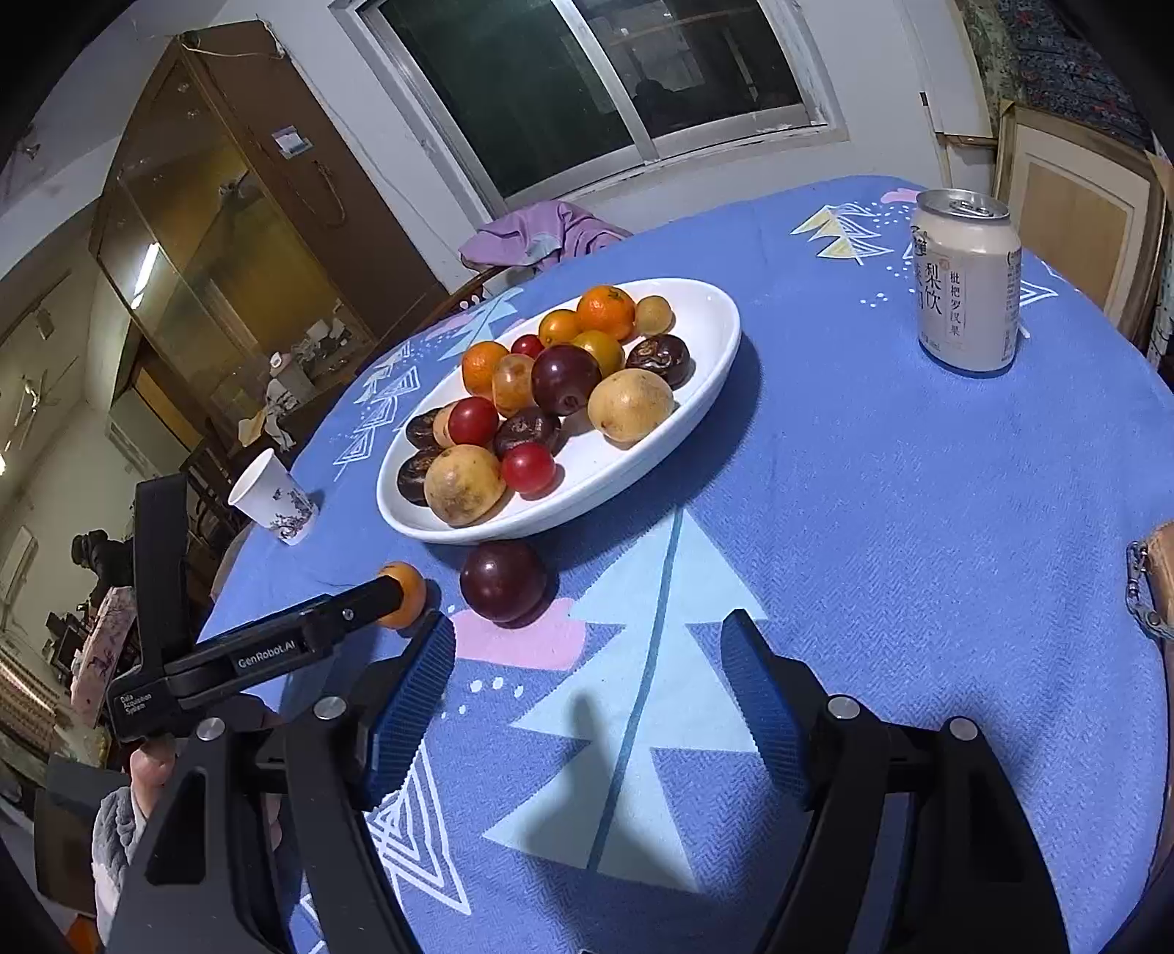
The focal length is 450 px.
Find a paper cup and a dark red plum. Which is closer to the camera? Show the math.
Paper cup: pixel (274, 497), depth ≈ 35.7 cm
Dark red plum: pixel (503, 582), depth ≈ 19.3 cm
Depths: 19.3 < 35.7
Closer: dark red plum
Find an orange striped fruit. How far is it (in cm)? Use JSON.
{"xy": [412, 593], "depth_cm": 21.6}
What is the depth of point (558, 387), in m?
0.24
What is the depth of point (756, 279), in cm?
31.5
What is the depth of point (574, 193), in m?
1.20
